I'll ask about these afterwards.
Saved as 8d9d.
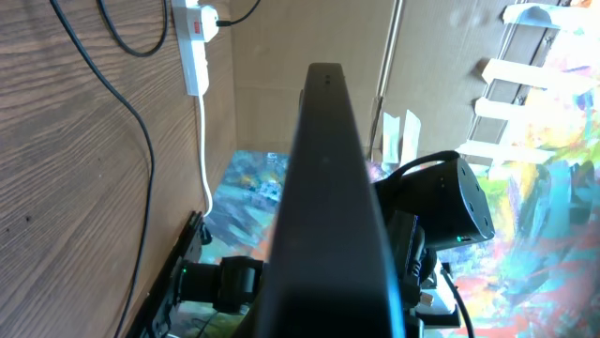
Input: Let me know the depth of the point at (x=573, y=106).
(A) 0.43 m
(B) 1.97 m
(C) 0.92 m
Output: (C)
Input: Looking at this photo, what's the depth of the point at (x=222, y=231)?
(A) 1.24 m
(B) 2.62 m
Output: (A)
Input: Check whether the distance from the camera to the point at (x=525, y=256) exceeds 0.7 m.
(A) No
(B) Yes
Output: (B)
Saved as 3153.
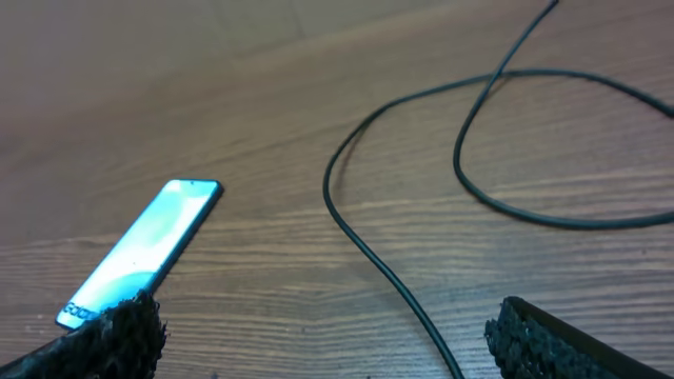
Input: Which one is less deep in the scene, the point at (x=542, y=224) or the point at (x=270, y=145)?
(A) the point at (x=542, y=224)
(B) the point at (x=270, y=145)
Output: (A)
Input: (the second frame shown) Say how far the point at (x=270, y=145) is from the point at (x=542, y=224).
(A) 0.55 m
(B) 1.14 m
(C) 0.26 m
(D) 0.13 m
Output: (C)
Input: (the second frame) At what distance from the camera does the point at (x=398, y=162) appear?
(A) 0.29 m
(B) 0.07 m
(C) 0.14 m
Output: (A)
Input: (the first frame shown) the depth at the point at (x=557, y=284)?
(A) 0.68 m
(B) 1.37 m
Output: (B)
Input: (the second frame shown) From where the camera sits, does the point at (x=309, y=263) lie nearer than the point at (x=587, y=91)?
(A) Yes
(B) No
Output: (A)
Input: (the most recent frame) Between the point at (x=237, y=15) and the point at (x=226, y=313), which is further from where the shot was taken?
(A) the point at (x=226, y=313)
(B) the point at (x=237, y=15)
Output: (B)
